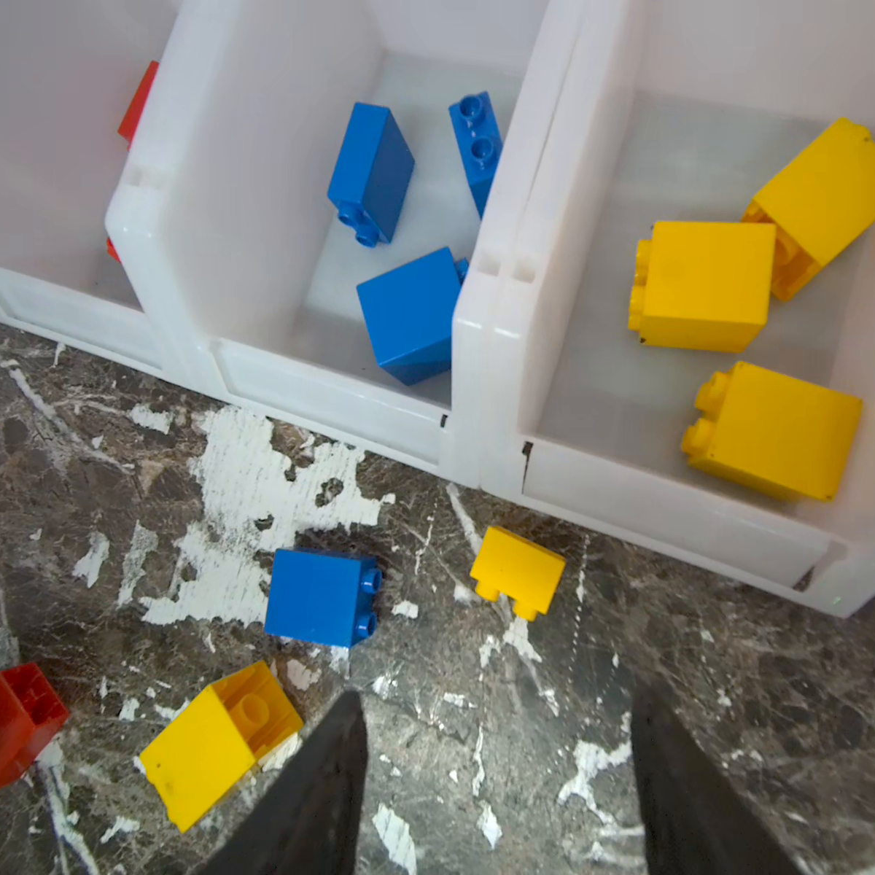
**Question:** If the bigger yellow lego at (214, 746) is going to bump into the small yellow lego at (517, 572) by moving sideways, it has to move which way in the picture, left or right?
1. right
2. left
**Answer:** 1

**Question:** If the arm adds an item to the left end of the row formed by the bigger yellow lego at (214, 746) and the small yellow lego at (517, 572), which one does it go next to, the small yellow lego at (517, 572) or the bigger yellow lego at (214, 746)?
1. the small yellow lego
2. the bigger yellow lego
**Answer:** 2

